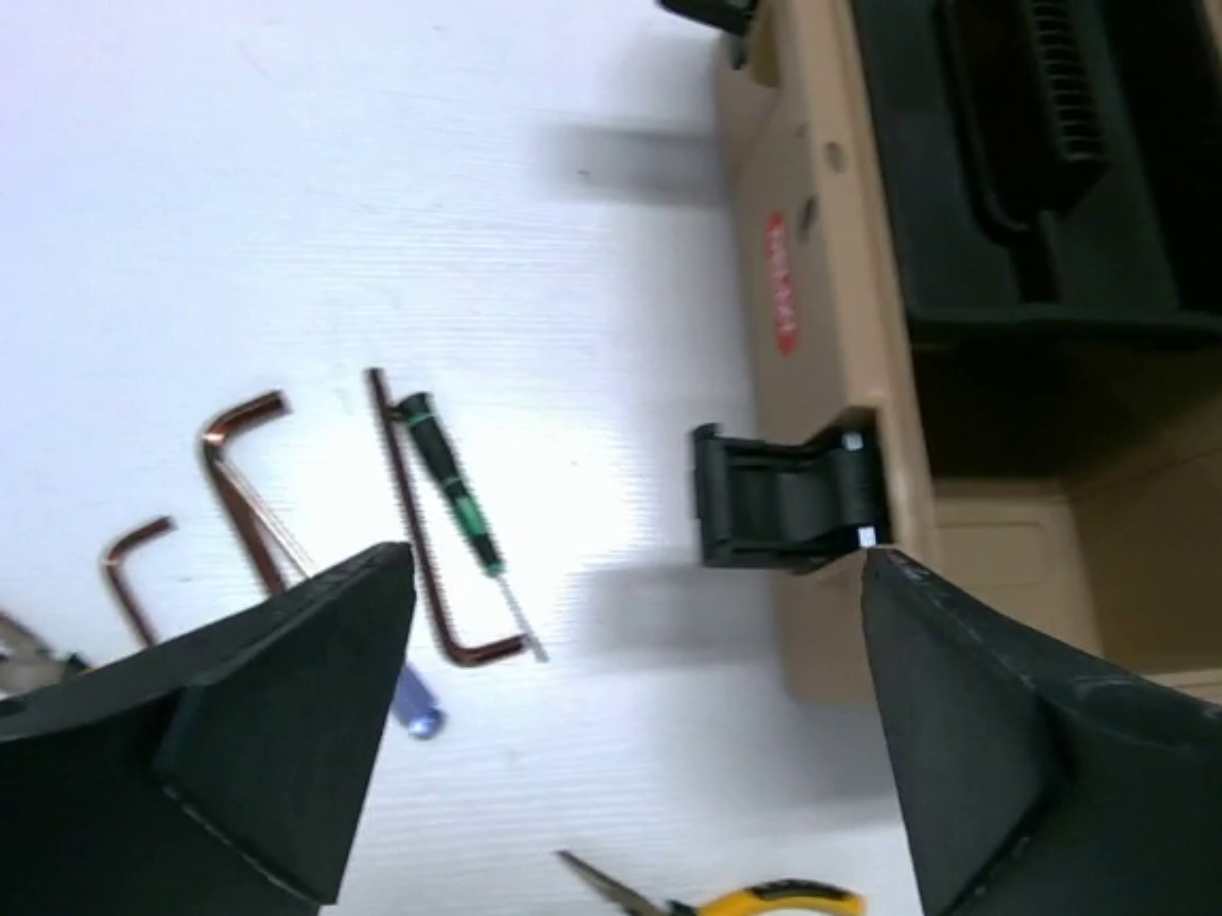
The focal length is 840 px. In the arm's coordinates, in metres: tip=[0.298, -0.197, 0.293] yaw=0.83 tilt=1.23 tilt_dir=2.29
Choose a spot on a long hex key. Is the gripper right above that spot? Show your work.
Long hex key: at (464, 655)
Going straight down, the gripper lands at: (486, 682)
Error right in the picture: about -0.012 m
Error up in the picture: about 0.011 m
Picture right, in the arm's axes = (cos(yaw), sin(yaw)) = (cos(0.83), sin(0.83)) = (0.675, 0.738)
Picture up, in the arm's axes = (-sin(yaw), cos(yaw)) = (-0.738, 0.675)
Move = error right * picture right + error up * picture up = -0.012 * (0.675, 0.738) + 0.011 * (-0.738, 0.675) = (-0.016, -0.001) m
Goal = tip + move = (0.298, -0.197) + (-0.016, -0.001) = (0.282, -0.198) m
Length of the move = sqrt((-0.016)^2 + (-0.001)^2) = 0.016 m
Lined up (within 0.02 m)? 0.016 < 0.02, so yes
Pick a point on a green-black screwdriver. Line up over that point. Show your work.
Green-black screwdriver: at (417, 411)
Going straight down, the gripper lands at: (486, 682)
Error right in the picture: about -0.044 m
Error up in the picture: about 0.130 m
Picture right, in the arm's axes = (cos(yaw), sin(yaw)) = (cos(0.83), sin(0.83)) = (0.675, 0.738)
Picture up, in the arm's axes = (-sin(yaw), cos(yaw)) = (-0.738, 0.675)
Move = error right * picture right + error up * picture up = -0.044 * (0.675, 0.738) + 0.130 * (-0.738, 0.675) = (-0.126, 0.055) m
Goal = tip + move = (0.298, -0.197) + (-0.126, 0.055) = (0.172, -0.142) m
Length of the move = sqrt((-0.126)^2 + 0.055^2) = 0.137 m
Lined up before the move (within 0.02 m)? 0.137 >= 0.02, so no
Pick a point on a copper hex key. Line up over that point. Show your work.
Copper hex key: at (111, 564)
Going straight down, the gripper lands at: (486, 682)
Error right in the picture: about -0.172 m
Error up in the picture: about 0.047 m
Picture right, in the arm's axes = (cos(yaw), sin(yaw)) = (cos(0.83), sin(0.83)) = (0.675, 0.738)
Picture up, in the arm's axes = (-sin(yaw), cos(yaw)) = (-0.738, 0.675)
Move = error right * picture right + error up * picture up = -0.172 * (0.675, 0.738) + 0.047 * (-0.738, 0.675) = (-0.151, -0.095) m
Goal = tip + move = (0.298, -0.197) + (-0.151, -0.095) = (0.147, -0.292) m
Length of the move = sqrt((-0.151)^2 + (-0.095)^2) = 0.178 m
Lined up before the move (within 0.02 m)? 0.178 >= 0.02, so no
